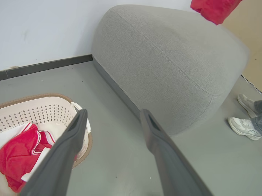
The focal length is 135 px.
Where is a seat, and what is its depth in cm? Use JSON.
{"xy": [166, 59], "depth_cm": 41.3}
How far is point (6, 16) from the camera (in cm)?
39.2
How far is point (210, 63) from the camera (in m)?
0.429
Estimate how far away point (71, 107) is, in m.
0.420
